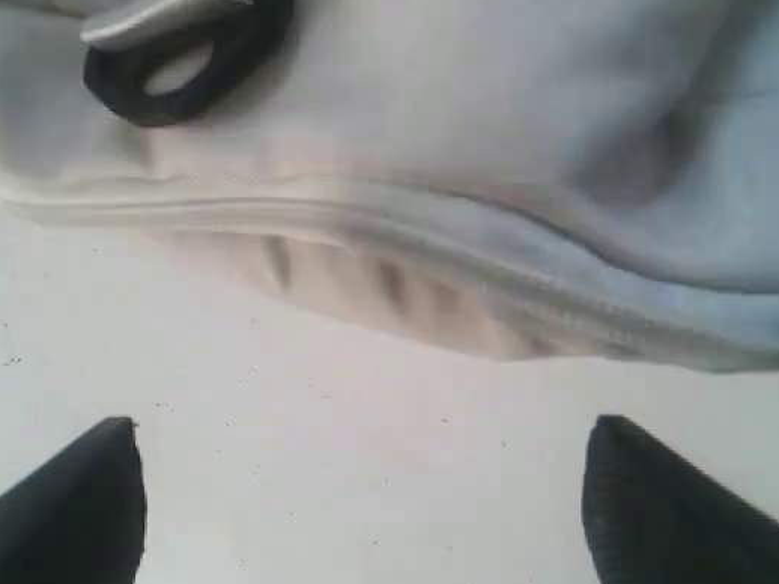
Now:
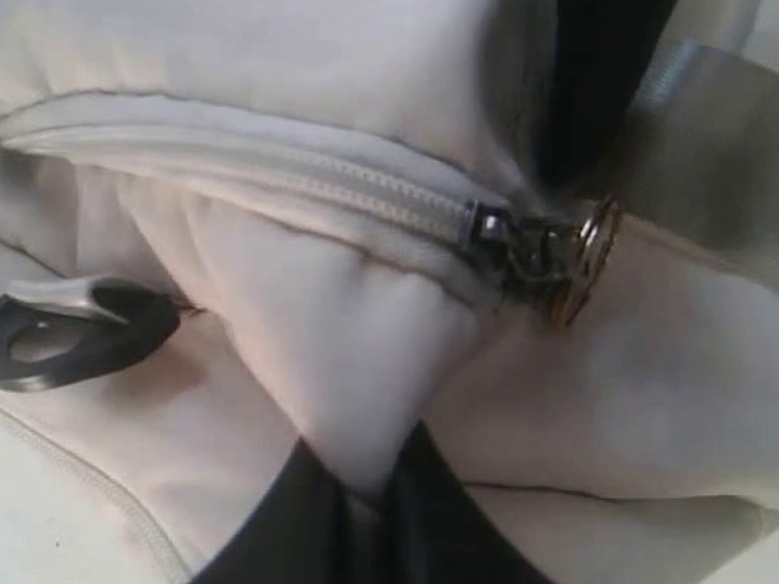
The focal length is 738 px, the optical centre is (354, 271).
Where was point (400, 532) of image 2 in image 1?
on the gripper
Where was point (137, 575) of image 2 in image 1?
[73, 318]
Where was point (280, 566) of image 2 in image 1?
on the gripper
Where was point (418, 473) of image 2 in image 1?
on the gripper
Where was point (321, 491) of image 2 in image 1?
on the gripper
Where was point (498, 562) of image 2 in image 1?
on the gripper
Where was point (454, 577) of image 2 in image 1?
on the gripper
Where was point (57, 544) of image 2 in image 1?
out of view
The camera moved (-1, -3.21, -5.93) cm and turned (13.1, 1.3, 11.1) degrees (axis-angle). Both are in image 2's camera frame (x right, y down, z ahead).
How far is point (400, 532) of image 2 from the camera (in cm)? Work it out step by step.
Same point in image 1: it moves with the camera, so can't triangulate
Estimated depth ≈ 8.2 cm
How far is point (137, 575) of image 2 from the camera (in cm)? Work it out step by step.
Same point in image 1: (73, 318)
Lens distortion: small
With the camera's turn undone = (73, 318) rotated by (-13.1, -1.3, -11.1) degrees = (71, 553)
Shift in x = 71 − 137 = -66 px
Pixels from centre = 71 − 354 = -283 px
Depth = (focal length × move right − pixels from centre × move ahead) / shift = (738 × (-1) − (-283) × (-5.93)) / (-66) = (-738 − 1678.19) / (-66) = -2416.19 / (-66) = 36.6 cm
